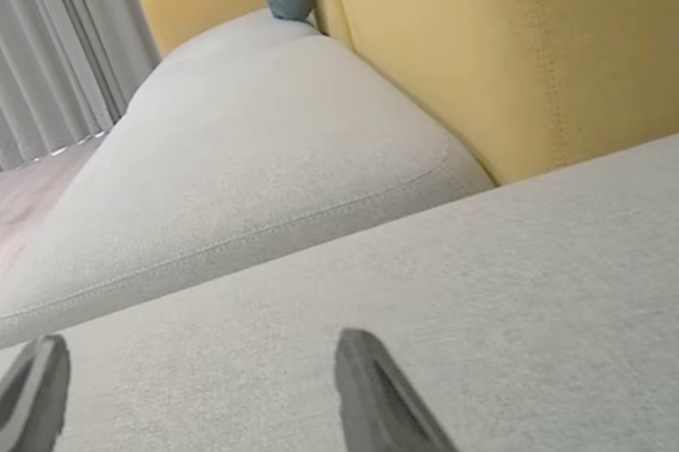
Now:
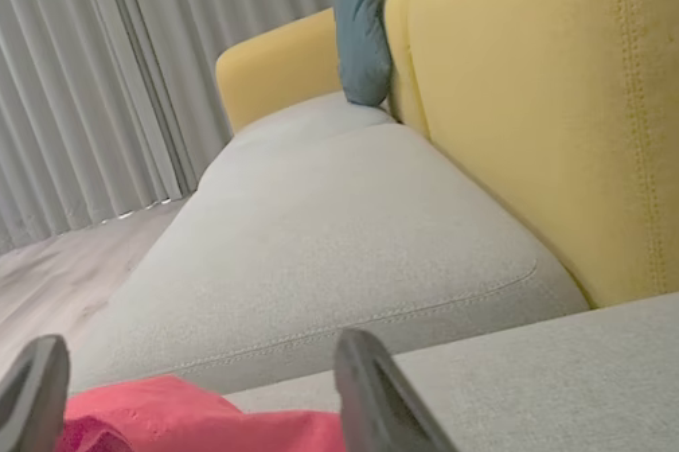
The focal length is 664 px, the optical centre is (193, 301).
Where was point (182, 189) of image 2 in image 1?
[113, 119]
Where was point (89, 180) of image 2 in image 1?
[17, 117]
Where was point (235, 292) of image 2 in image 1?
[158, 205]
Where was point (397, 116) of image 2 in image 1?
[322, 28]
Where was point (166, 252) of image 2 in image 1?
[91, 175]
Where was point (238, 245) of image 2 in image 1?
[161, 161]
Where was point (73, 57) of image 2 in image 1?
out of view
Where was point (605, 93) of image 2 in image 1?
out of view
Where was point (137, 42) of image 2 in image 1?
out of view
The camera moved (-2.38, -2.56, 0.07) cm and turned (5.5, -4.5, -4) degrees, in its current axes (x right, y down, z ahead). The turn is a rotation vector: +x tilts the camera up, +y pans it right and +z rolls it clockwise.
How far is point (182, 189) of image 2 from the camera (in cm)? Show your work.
Match in image 1: (113, 119)
Lens distortion: small
Without the rotation = (113, 119) rotated by (-5.5, 4.5, 4) degrees = (177, 184)
Parallax in x = 177 - 182 = -5 px, too small to triangulate
Depth by eye ~ 387.9 cm
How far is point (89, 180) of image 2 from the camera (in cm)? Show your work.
Match in image 1: (17, 117)
Lens distortion: small
Without the rotation = (17, 117) rotated by (-5.5, 4.5, 4) degrees = (85, 177)
Parallax in x = 85 - 89 = -4 px, too small to triangulate
Depth by eye ~ 399.1 cm
